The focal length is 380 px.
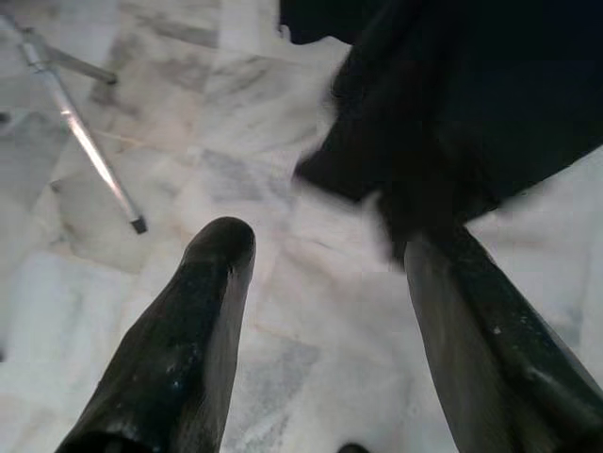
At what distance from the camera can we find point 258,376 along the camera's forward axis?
681mm

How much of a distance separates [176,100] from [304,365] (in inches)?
26.07

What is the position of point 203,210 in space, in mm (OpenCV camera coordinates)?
(-208, -39, 794)

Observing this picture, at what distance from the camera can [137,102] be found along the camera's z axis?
0.892 m

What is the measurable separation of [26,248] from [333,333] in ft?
2.188

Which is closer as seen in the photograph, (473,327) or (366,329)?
(473,327)

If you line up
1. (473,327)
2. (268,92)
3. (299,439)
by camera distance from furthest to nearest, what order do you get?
(268,92) > (299,439) > (473,327)

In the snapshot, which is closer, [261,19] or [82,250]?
[82,250]

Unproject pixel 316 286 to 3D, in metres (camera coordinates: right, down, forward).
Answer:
(0.027, 0.109, 0.727)

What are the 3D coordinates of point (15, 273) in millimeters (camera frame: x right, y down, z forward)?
(-596, 90, 778)

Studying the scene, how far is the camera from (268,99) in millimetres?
885

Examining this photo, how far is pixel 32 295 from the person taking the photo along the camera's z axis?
75.6 centimetres

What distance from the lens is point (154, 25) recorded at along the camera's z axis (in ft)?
3.218

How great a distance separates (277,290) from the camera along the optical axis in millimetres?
730

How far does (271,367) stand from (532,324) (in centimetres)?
67.5

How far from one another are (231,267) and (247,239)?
0.069 ft

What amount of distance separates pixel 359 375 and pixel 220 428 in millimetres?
643

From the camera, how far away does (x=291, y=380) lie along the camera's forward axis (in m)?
0.677

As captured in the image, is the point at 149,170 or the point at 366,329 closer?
the point at 366,329

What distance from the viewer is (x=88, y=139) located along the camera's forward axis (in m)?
0.687

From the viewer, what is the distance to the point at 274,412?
657mm

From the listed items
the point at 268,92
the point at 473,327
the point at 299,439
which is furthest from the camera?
the point at 268,92

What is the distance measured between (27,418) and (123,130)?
599 mm
